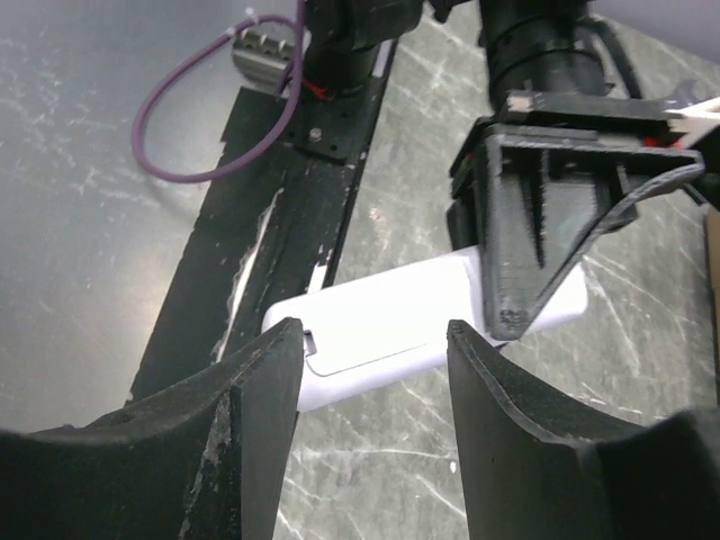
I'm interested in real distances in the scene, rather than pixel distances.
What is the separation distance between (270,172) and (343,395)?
0.977ft

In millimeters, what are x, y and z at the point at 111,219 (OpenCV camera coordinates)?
(-200, -41, 406)

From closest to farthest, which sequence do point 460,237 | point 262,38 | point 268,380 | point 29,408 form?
point 268,380
point 460,237
point 29,408
point 262,38

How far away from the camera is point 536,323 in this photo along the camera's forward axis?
203 millimetres

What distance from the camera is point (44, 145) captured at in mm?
416

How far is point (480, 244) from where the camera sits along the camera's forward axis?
0.661 ft

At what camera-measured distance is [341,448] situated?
387mm

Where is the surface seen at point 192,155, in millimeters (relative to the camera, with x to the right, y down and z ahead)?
(-146, -101, 438)

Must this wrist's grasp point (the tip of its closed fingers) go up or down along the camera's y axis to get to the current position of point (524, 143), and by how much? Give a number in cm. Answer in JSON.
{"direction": "up", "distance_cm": 7.0}

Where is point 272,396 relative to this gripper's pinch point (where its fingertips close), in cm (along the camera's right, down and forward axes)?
(-2.3, 1.0, -3.9)

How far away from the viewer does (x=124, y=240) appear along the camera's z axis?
0.403m

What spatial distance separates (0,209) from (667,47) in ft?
2.554

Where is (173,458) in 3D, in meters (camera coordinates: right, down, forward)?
(-0.023, 0.024, 0.062)

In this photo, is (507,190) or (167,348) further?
(167,348)

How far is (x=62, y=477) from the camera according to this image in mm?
48

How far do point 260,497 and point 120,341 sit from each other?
12.58 inches

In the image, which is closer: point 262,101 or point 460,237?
point 460,237

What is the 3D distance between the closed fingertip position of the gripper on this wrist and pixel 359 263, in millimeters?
292

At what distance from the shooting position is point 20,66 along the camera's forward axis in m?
0.434

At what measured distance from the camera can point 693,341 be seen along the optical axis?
48.5 cm

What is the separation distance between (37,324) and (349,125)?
0.307m

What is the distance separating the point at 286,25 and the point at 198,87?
0.393 feet

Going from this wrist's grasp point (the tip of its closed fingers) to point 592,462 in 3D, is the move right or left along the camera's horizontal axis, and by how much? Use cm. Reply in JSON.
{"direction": "right", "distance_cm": 1.7}

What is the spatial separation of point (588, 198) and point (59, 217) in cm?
38.8

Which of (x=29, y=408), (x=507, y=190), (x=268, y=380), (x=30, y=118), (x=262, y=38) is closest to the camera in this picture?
(x=268, y=380)

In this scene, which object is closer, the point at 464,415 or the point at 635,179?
the point at 464,415

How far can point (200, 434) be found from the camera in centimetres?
7.1
